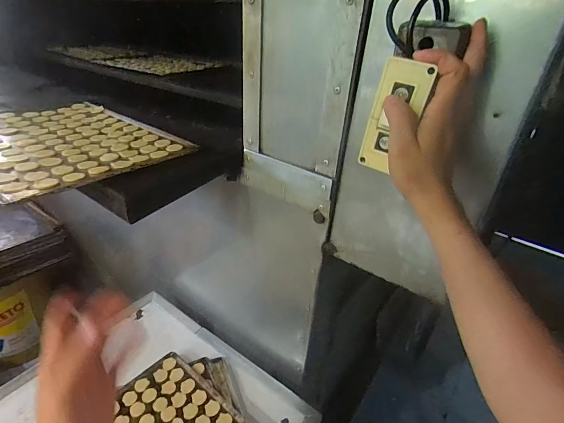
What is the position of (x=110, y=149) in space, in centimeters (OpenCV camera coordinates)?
(-32.0, -11.6, 61.7)

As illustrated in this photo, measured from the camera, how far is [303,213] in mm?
625

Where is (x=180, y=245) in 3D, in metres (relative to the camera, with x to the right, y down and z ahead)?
(-0.318, 0.106, 1.037)

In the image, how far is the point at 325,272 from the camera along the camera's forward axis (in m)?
1.431

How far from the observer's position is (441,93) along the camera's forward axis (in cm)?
32.4

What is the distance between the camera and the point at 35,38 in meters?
1.457

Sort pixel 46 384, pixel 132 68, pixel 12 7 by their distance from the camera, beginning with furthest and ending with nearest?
pixel 12 7
pixel 132 68
pixel 46 384

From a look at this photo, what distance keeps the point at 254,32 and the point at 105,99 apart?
598 millimetres

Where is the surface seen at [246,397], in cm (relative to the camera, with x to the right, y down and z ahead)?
(-8.5, 43.9, 78.9)

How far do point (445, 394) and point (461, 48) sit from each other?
144.3 cm

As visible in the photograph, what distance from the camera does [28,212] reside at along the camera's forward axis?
60.41 inches

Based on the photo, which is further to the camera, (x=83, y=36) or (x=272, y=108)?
(x=83, y=36)

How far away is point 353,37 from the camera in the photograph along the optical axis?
452mm

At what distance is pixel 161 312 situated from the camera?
982mm

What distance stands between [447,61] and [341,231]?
332 mm

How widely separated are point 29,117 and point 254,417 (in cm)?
83.9

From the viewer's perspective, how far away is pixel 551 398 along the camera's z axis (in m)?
0.321

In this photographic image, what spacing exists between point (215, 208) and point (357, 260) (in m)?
0.441

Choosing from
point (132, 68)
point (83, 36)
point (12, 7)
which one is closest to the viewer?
point (132, 68)

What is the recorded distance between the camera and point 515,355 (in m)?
0.334

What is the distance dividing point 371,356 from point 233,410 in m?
0.879

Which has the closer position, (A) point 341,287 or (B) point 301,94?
(B) point 301,94

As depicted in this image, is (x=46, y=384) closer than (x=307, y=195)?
Yes
